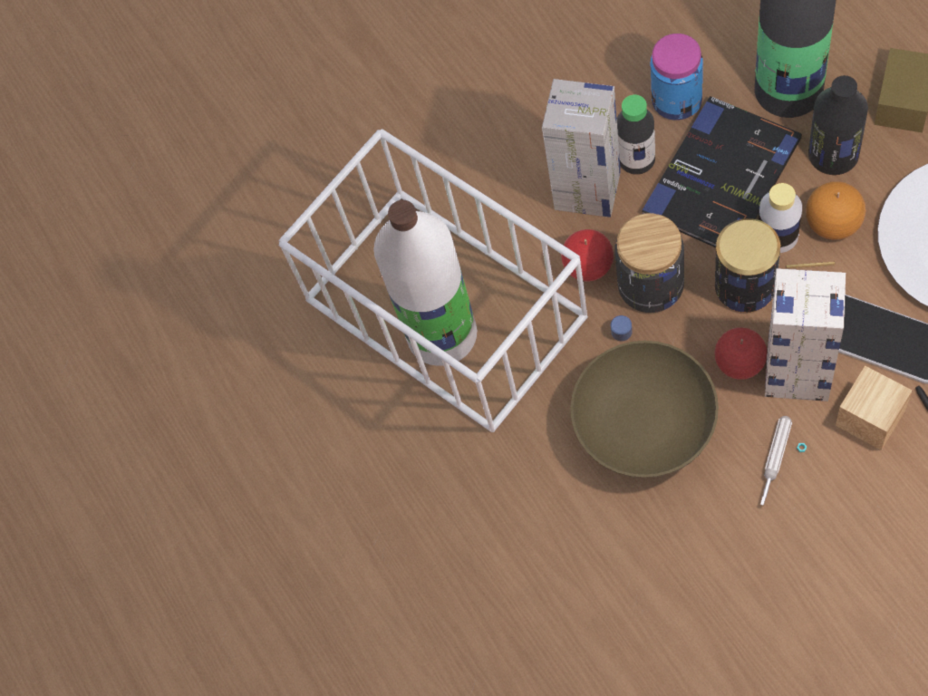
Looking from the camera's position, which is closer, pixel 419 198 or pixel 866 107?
pixel 866 107

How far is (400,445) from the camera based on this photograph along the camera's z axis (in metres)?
1.950

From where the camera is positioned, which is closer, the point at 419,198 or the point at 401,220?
the point at 401,220

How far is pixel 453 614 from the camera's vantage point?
185.6 centimetres

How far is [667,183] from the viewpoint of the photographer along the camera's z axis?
2038mm

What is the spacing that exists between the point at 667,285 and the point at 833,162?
278 mm

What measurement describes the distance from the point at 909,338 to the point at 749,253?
0.736 feet

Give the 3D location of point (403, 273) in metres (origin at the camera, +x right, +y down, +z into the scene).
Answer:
(-0.066, -0.082, 1.770)

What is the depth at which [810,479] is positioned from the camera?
186.8cm

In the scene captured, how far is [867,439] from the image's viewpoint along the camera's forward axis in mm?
1868

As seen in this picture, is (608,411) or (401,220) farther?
(608,411)

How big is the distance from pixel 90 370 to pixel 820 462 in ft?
2.980

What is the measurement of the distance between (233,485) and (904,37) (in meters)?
1.032

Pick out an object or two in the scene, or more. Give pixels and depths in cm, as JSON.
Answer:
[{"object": "bottle", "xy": [837, 127], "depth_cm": 192.8}]

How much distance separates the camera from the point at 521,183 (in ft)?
6.815

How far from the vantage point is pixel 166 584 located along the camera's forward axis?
6.283 ft

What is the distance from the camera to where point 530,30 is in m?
2.172

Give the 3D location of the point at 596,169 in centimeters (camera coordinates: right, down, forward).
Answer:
(15.9, -21.3, 193.8)
